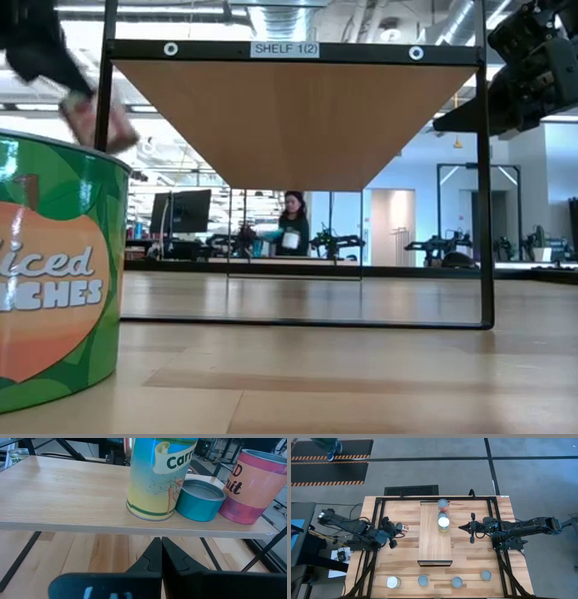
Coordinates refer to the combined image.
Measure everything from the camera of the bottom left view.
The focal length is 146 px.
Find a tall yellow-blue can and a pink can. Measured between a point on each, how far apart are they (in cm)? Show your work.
Tall yellow-blue can: pixel (157, 479), depth ~ 15.5 cm
Pink can: pixel (253, 484), depth ~ 18.0 cm
Offset in the image plane ~ 12.3 cm
Depth offset = 18.0 - 15.5 = 2.5 cm
Distance = sqrt(offset in the image plane**2 + depth offset**2) = sqrt(12.3**2 + 2.5**2) = 12.6 cm
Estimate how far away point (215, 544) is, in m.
0.373
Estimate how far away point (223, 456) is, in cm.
404.5
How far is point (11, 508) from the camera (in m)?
0.161
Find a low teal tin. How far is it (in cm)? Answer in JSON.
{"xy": [199, 498], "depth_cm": 17.7}
